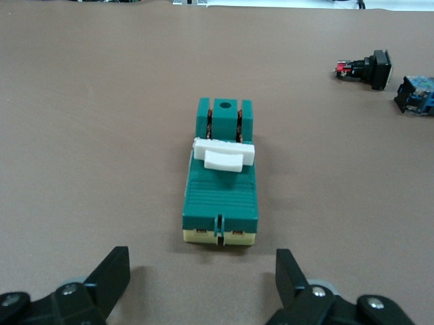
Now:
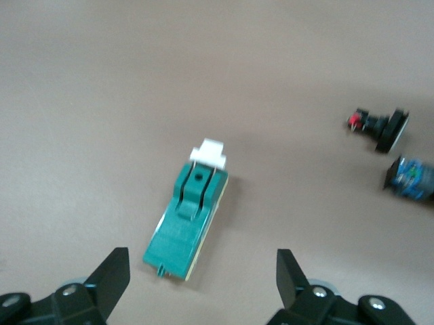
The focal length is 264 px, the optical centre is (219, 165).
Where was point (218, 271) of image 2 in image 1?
[288, 223]
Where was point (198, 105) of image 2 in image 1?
[178, 82]
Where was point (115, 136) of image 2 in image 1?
[82, 119]
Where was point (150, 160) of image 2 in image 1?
[139, 133]
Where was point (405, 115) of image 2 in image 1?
[385, 51]
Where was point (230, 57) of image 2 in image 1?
[194, 47]
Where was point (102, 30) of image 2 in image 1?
[37, 42]
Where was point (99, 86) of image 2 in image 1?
[46, 82]
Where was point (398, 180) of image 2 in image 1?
[416, 94]
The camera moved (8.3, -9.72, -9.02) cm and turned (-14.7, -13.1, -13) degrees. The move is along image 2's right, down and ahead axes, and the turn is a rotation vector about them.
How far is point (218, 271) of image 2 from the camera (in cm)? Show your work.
In image 1: (288, 223)
Lens distortion: small
Without the rotation = (288, 223) rotated by (14.7, 13.1, 13) degrees = (346, 178)
Parallax in x = 346 − 218 = 128 px
Pixels from centre = 346 − 219 = 127 px
Depth = (focal length × move right − pixels from centre × move ahead) / parallax = (264 × 8.3 − 127 × (-9.02)) / 128 = (2191.2 − (-1145.54)) / 128 = 3336.74 / 128 = 26.1 cm
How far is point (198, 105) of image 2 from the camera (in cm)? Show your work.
In image 1: (178, 82)
Lens distortion: small
Without the rotation = (178, 82) rotated by (14.7, 13.1, 13) degrees = (268, -2)
Parallax in y = -2 − 105 = -107 px
Pixels from centre = -2 − 165 = -167 px
Depth = (focal length × move down − pixels from centre × move ahead) / parallax = (264 × (-9.72) − (-167) × (-9.02)) / (-107) = (-2566.08 − 1506.34) / (-107) = -4072.42 / (-107) = 38.1 cm
